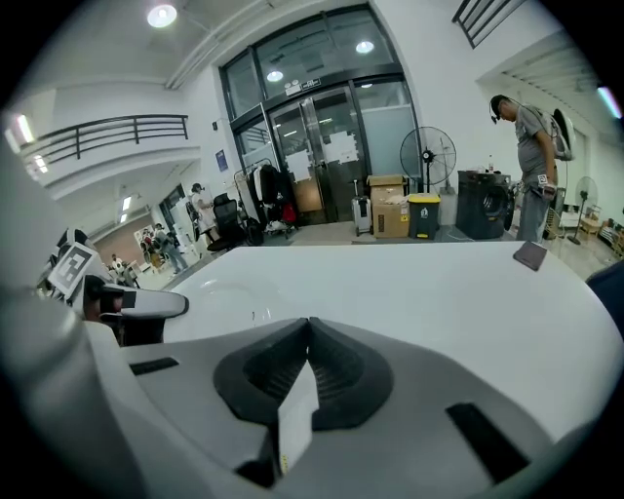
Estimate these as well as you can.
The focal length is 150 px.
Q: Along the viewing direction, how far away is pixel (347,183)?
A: approximately 2561 mm
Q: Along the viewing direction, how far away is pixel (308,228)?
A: approximately 3054 mm
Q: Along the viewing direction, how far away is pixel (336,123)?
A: approximately 2100 mm
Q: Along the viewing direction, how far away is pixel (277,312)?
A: approximately 262 mm
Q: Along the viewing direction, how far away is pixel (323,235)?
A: approximately 2557 mm
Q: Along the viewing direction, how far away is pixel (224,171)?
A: approximately 2856 mm
